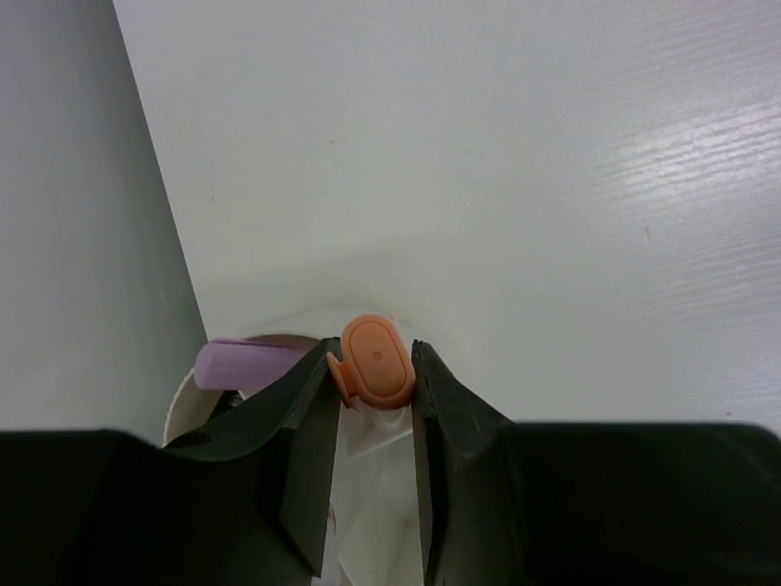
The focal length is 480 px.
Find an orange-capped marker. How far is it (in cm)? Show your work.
Location: (375, 371)
Edge pixels: (352, 320), (388, 408)
Apparent size = sqrt((388 - 352)^2 + (408 - 320)^2) = 95 px
Physical size ≈ 2.5 cm
Depth = focal length * physical size / apparent size = 480 * 2.5 / 95 = 12.6 cm
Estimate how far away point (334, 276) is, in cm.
30.1
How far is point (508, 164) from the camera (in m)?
0.264
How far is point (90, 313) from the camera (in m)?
0.346
